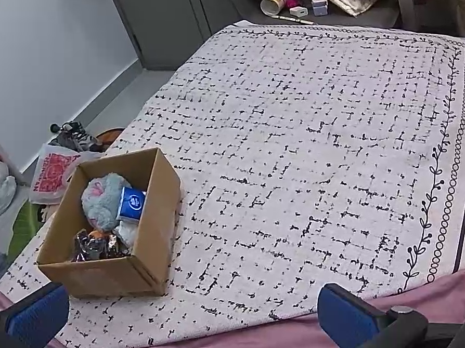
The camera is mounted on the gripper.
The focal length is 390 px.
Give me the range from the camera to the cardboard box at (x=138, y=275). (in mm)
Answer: 463 millimetres
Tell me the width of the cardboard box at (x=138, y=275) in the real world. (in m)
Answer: 0.181 metres
